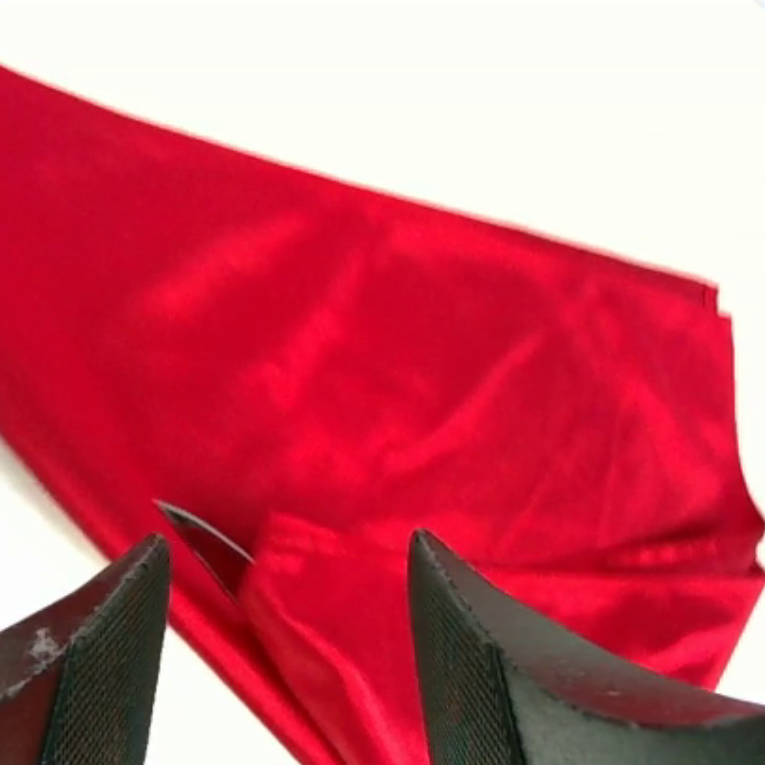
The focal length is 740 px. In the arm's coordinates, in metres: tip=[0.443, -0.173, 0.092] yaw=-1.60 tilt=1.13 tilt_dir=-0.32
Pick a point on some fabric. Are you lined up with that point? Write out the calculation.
Fabric: at (313, 362)
Going straight down, the gripper lands at: (143, 558)
Offset right in the image ≈ 0.057 m
Offset up in the image ≈ 0.067 m
Image right, in the arm's axes = (cos(yaw), sin(yaw)) = (cos(-1.60), sin(-1.60)) = (-0.029, -1.000)
Image up, in the arm's axes = (-sin(yaw), cos(yaw)) = (1.000, -0.029)
Move = offset right * image right + offset up * image up = 0.057 * (-0.029, -1.000) + 0.067 * (1.000, -0.029) = (0.065, -0.059) m
Goal = tip + move = (0.443, -0.173) + (0.065, -0.059) = (0.508, -0.232) m
Length of the move = sqrt(0.065^2 + (-0.059)^2) = 0.088 m
Lined up (within 0.02 m)? 0.088 >= 0.02, so no
